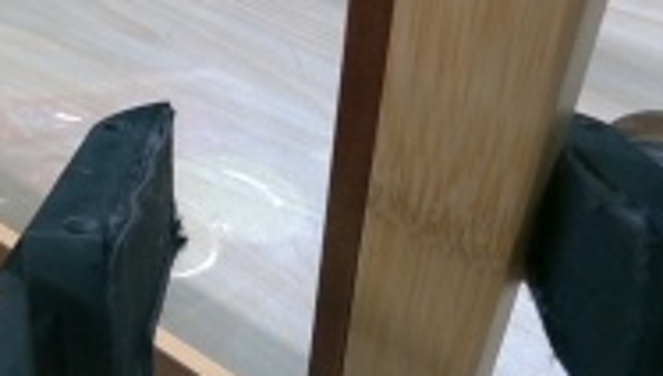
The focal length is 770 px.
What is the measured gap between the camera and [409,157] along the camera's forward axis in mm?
83

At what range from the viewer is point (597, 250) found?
79mm

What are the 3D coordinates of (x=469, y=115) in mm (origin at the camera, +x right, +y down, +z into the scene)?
(14, -7, 78)

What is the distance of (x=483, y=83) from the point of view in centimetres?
7.5

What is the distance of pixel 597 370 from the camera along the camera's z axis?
82mm

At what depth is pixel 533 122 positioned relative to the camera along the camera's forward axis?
76mm

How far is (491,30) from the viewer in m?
0.072

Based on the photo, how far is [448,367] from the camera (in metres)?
0.096

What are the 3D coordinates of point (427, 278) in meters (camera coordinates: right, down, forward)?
(0.011, 0.010, 0.091)

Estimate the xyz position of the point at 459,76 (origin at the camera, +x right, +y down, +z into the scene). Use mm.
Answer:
(12, -11, 76)

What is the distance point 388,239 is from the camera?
90 mm

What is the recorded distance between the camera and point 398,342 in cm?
9.8
